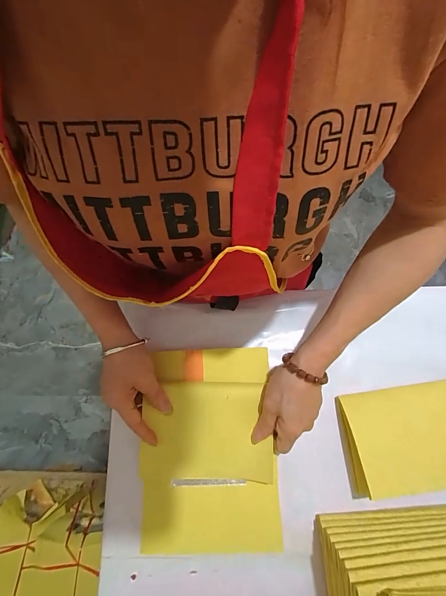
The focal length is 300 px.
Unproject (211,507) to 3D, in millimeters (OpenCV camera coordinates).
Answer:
(-14, 250, 358)

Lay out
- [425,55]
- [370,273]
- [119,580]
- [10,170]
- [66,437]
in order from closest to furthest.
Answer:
1. [425,55]
2. [10,170]
3. [370,273]
4. [119,580]
5. [66,437]

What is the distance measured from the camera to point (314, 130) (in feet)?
0.501

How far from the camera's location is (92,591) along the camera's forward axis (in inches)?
28.78

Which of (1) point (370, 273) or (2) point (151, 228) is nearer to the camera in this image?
(2) point (151, 228)

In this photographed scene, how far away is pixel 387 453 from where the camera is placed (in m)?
0.343

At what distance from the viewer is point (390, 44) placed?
13.7cm

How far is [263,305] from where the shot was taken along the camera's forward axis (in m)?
0.436

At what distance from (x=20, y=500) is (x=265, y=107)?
1.290 metres

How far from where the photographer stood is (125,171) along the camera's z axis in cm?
16.7

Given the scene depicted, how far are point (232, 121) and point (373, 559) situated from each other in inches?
15.21

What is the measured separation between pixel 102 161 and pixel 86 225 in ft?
0.156

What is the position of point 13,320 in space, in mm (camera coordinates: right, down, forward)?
(-973, 106, 1389)

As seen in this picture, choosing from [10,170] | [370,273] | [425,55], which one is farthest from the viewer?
[370,273]

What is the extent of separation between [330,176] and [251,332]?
11.07 inches

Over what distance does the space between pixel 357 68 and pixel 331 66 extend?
0.050ft

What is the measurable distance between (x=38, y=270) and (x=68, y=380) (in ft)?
1.798

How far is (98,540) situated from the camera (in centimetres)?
78.0

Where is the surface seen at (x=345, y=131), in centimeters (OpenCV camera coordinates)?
(6.5, -8.8, 15.8)

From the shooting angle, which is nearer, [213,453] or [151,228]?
[151,228]

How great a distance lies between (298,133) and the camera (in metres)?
0.153

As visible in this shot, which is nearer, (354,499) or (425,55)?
(425,55)

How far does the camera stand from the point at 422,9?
12.8 centimetres
